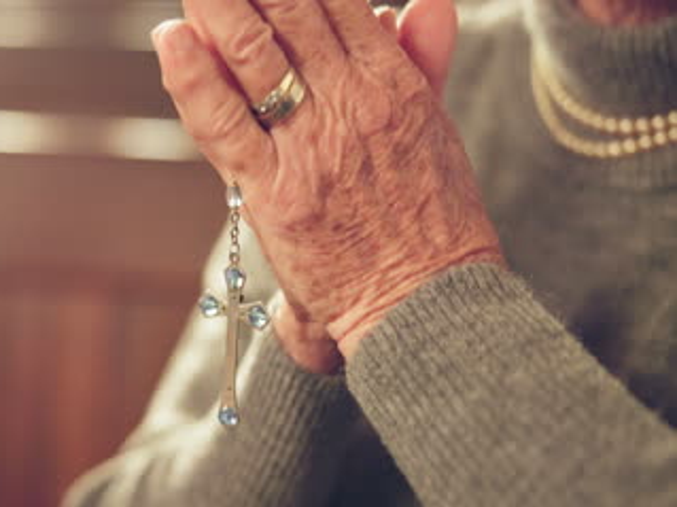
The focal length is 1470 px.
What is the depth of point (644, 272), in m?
0.521
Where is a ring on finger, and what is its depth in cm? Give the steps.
Position in the image: (281, 100)
Edge pixels: (262, 124), (300, 77)
Size in the image = √((300 - 262)² + (124 - 77)²) = 60 px
Actual size ≈ 1.9 cm
Depth = focal length · actual size / size in the image = 1470 · 1.9 / 60 = 46.5 cm
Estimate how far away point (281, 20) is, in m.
0.456
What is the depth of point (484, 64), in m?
0.619
